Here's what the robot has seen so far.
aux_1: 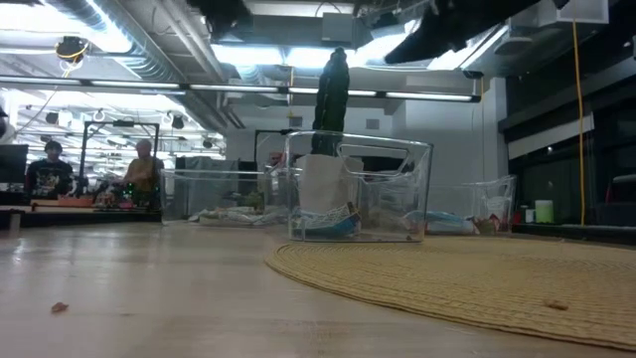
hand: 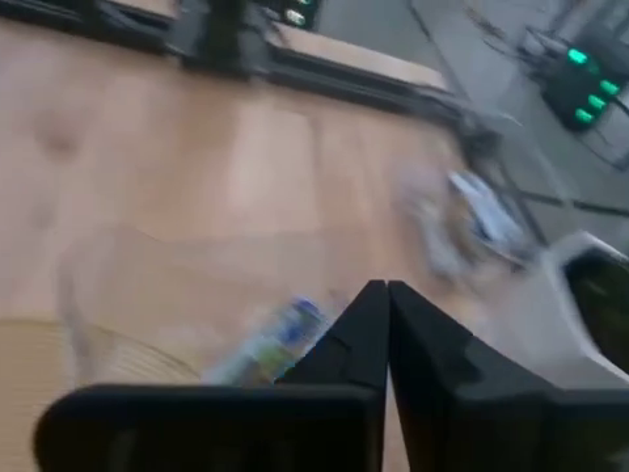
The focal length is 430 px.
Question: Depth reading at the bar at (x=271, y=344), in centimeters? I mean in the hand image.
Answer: About 32 centimeters

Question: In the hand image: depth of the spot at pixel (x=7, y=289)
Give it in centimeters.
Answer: About 31 centimeters

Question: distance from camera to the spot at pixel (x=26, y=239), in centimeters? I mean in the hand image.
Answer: About 34 centimeters

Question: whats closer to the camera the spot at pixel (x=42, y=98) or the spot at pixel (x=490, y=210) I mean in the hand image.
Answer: The spot at pixel (x=42, y=98)

